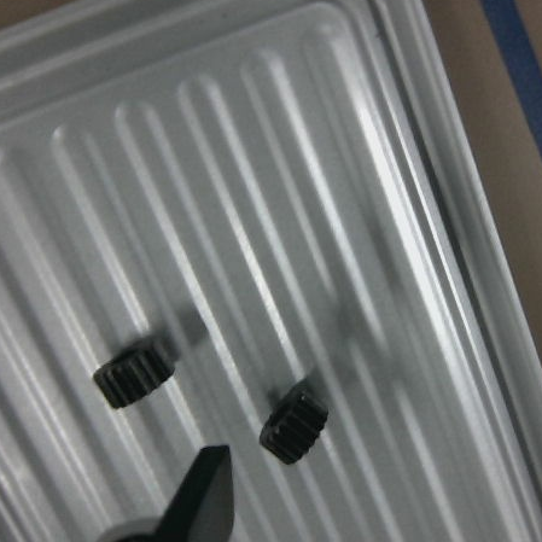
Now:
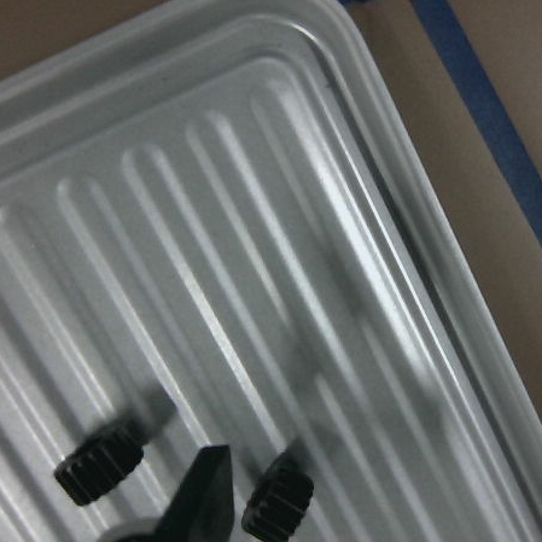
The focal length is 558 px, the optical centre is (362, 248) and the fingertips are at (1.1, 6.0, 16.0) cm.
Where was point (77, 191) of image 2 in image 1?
[133, 115]
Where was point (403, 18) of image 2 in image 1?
out of view
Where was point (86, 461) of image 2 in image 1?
[125, 368]
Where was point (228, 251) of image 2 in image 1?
[269, 186]
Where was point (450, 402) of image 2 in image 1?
[468, 369]
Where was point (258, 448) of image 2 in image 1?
[279, 374]
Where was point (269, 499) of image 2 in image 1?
[288, 418]
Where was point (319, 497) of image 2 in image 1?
[330, 425]
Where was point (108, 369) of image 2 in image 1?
[147, 288]
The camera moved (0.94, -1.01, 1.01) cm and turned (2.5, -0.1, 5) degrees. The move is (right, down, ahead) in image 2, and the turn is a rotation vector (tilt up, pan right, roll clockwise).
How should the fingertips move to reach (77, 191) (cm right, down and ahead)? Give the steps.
In image 1: (133, 115)
Lens distortion: small
Without the rotation = (133, 115) rotated by (-2.5, 0.1, -5) degrees = (127, 161)
Disparity in x = 127 - 77 = 50 px
Pixels from centre = 127 - 362 = -235 px
Depth = (focal length * move right - pixels from centre * move ahead) / disparity = (558 * 0.94 - (-235) * 1.01) / 50 = (524.52 - (-237.35)) / 50 = 761.87 / 50 = 15.2 cm
Right of the camera = (x - centre x) * depth / focal length = (77 - 362) * 15.2 / 558 = -7.8 cm
Down from the camera = (y - centre y) * depth / focal length = (191 - 248) * 15.2 / 558 = -1.6 cm
Offset = (right, down, depth) - fingertips = (-7.8, -1.6, 15.2) - (1.1, 6.0, 16.0) = (-8.9, -7.6, -0.8) cm
Between the fingers? no
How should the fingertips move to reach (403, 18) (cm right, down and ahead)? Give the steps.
In image 1: out of view, so can't triangulate
Estimated depth ≈ 16.3 cm
Right of the camera = (x - centre x) * depth / focal length = (403 - 362) * 16.3 / 558 = 1.2 cm
Down from the camera = (y - centre y) * depth / focal length = (18 - 248) * 16.3 / 558 = -6.7 cm
Offset = (right, down, depth) - fingertips = (1.2, -6.7, 16.3) - (1.1, 6.0, 16.0) = (0.1, -12.7, 0.3) cm
Between the fingers? no
